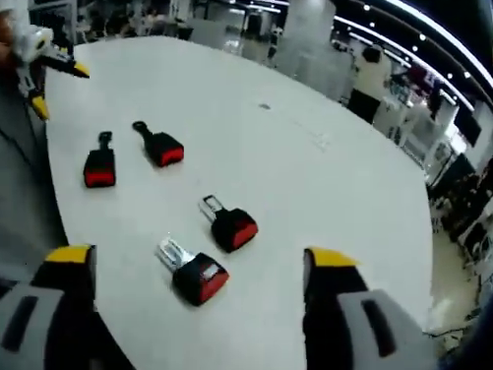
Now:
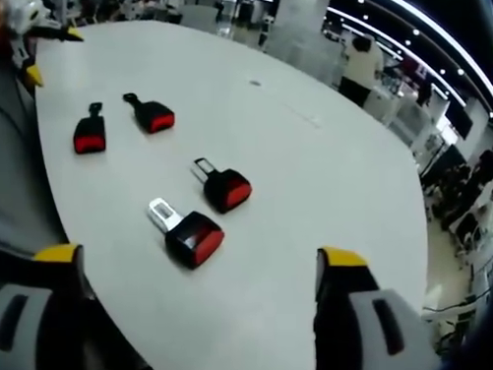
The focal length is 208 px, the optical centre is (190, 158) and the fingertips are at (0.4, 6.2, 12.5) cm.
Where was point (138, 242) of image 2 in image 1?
[147, 281]
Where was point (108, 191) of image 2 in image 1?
[116, 226]
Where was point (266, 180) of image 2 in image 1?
[272, 213]
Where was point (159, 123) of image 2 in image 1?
[169, 157]
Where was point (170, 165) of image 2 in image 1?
[179, 202]
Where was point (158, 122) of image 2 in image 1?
[168, 156]
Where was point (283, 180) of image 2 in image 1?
[290, 211]
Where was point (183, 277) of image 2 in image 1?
[188, 314]
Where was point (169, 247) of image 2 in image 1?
[176, 285]
